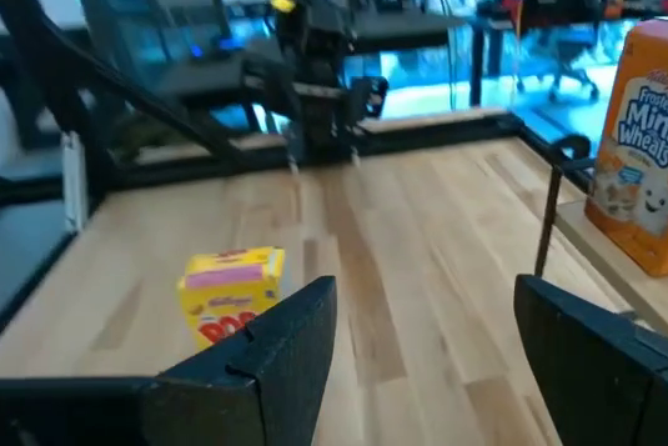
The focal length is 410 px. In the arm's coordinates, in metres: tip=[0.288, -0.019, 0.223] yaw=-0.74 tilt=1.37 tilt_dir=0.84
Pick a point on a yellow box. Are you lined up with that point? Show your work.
Yellow box: pixel (232, 294)
Going straight down, the gripper lands: below the image
Gap right in the image ≈ -0.134 m
Gap up in the image ≈ 0.139 m
Image right, in the arm's axes = (cos(yaw), sin(yaw)) = (cos(-0.74), sin(-0.74)) = (0.738, -0.674)
Image up, in the arm's axes = (-sin(yaw), cos(yaw)) = (0.674, 0.738)
Move = gap right × image right + gap up × image up = -0.134 × (0.738, -0.674) + 0.139 × (0.674, 0.738) = (-0.005, 0.193) m
Goal = tip + move = (0.288, -0.019) + (-0.005, 0.193) = (0.283, 0.174) m
Length of the move = √((-0.005)² + 0.193²) = 0.193 m
Lined up (within 0.02 m)? 0.193 ≥ 0.02, so no
